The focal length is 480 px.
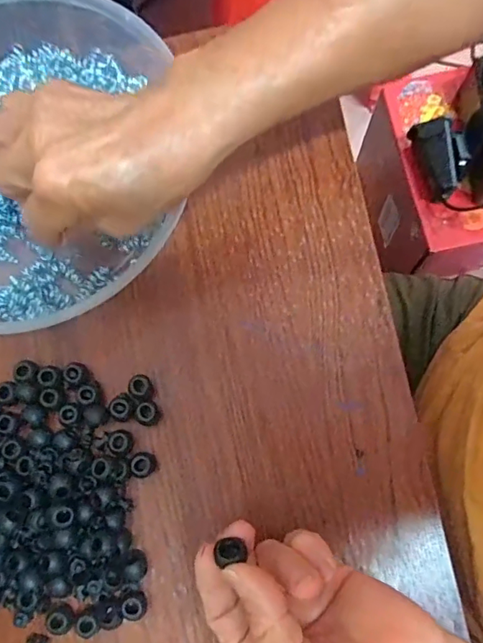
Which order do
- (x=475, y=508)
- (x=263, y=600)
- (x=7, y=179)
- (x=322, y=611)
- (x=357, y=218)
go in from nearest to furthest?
(x=263, y=600), (x=322, y=611), (x=7, y=179), (x=475, y=508), (x=357, y=218)

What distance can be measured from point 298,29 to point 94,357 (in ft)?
0.67

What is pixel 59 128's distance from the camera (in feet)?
0.76

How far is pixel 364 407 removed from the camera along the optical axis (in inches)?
11.35

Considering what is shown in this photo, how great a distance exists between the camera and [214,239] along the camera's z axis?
1.070 ft

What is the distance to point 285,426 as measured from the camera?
11.23 inches

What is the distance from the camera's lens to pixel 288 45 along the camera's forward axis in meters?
0.24

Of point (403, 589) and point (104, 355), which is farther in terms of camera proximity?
point (104, 355)

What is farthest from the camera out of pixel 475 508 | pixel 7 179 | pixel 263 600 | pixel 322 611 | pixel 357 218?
pixel 357 218

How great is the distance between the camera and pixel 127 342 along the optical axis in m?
0.30

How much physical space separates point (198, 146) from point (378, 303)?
0.480 ft

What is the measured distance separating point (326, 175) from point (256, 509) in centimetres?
22.0

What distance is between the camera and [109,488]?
26.0 centimetres

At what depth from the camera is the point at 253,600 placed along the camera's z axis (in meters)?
0.19

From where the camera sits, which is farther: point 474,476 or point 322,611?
point 474,476

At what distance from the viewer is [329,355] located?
0.30 metres

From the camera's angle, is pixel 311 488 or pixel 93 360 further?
pixel 93 360

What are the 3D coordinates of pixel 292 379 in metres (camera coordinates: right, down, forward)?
(0.031, 0.037, 0.295)

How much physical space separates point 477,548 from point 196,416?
18.4 cm

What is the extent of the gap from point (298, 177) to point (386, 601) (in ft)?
0.84

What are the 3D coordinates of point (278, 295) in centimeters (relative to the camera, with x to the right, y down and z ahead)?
(2.3, -1.5, 31.5)

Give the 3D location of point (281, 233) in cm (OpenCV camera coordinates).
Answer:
(2.5, -5.6, 32.7)

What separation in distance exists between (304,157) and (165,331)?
148 mm
